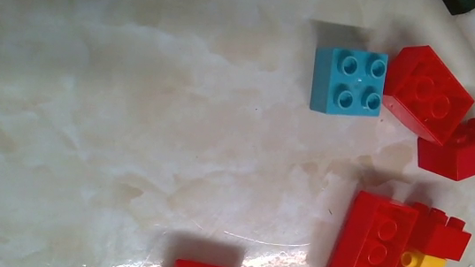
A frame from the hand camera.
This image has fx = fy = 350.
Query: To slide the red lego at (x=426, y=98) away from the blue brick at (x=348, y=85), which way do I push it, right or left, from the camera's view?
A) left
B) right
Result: B
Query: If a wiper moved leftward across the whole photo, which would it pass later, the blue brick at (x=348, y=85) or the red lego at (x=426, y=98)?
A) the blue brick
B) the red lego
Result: A
